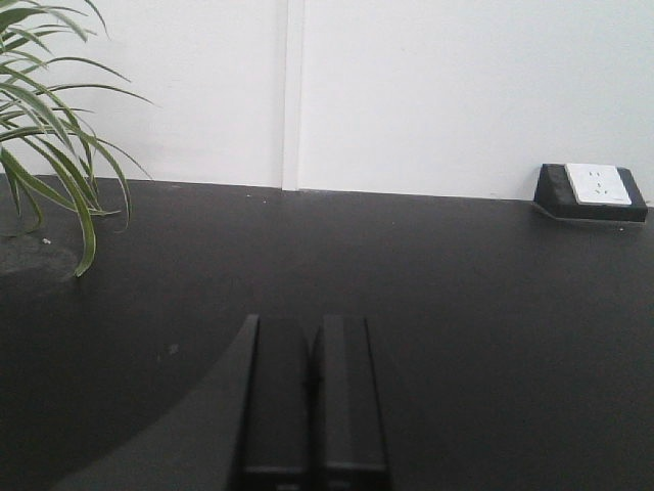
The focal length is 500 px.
- Would the spot at 264,246 be more than 80 cm from the camera in this shot? Reply YES or NO.
- NO
- the depth at the spot at 479,444?
- The distance between the camera and the spot at 479,444 comes out to 34.1 cm.
- Check whether the spot at 423,439 lies at a greater depth than the spot at 332,35. Reply YES or NO.
- NO
- In the actual world, the spot at 423,439 is how far from the spot at 124,385?
- The distance separating the spot at 423,439 and the spot at 124,385 is roughly 35.0 cm.
- Depth reading at the spot at 627,196?
- The photo places the spot at 627,196 at a depth of 80.9 cm.
- i need the depth for the spot at 124,385
- The z-distance from the camera to the spot at 124,385 is 37.7 cm.
